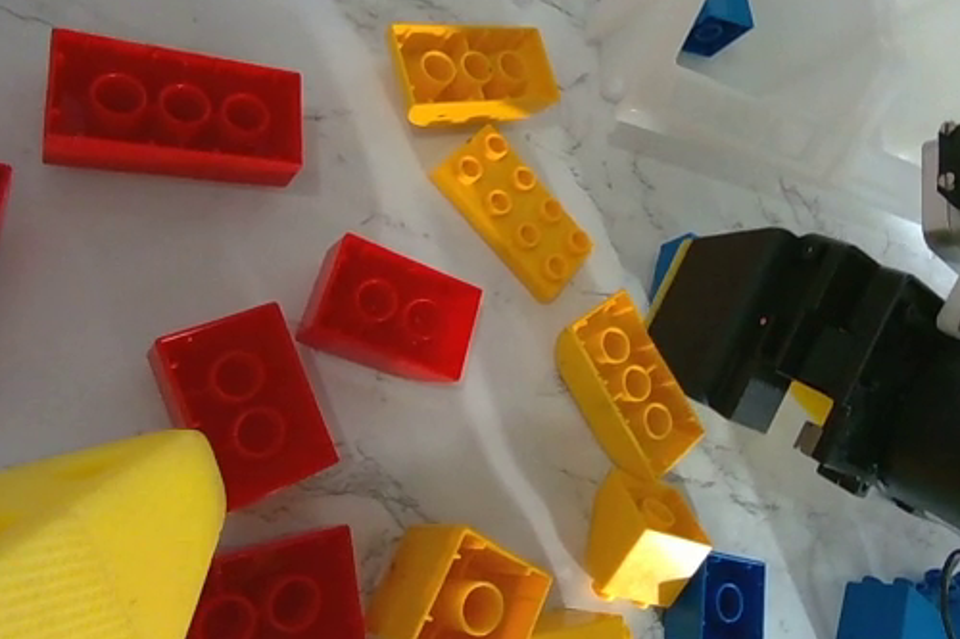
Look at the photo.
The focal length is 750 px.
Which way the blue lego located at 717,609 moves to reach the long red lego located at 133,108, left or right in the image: left.
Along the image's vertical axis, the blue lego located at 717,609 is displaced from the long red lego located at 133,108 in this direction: down.
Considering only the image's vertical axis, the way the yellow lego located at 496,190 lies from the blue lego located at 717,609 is up.
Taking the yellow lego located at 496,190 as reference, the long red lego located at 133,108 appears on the left side in the photo.
